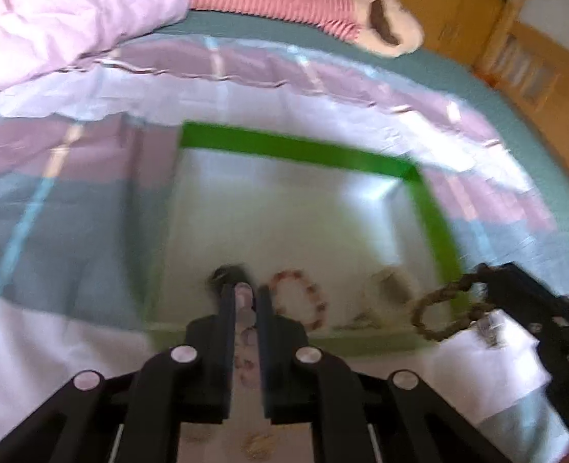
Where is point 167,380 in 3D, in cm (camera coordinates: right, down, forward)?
(-2.8, 3.8, 6.8)

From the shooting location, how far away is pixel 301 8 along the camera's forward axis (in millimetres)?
788

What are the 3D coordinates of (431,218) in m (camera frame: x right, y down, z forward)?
(0.165, -0.013, 0.325)

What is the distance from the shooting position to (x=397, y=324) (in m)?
0.27

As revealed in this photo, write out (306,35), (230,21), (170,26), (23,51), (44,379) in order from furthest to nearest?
1. (306,35)
2. (230,21)
3. (170,26)
4. (23,51)
5. (44,379)

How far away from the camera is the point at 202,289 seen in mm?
265

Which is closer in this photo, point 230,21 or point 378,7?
point 230,21

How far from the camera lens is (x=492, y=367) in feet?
0.96

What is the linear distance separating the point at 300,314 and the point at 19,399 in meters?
0.26

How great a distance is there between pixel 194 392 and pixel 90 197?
28.4 centimetres

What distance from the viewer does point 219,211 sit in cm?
31.9

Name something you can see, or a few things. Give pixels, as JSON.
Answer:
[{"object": "brown bead bracelet", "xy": [445, 311]}]

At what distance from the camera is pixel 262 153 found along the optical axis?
0.32 metres

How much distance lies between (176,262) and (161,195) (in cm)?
8.3

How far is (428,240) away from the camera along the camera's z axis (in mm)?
326

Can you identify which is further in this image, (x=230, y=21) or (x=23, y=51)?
(x=230, y=21)

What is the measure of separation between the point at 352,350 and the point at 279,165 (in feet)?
0.67

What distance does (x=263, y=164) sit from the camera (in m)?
0.34
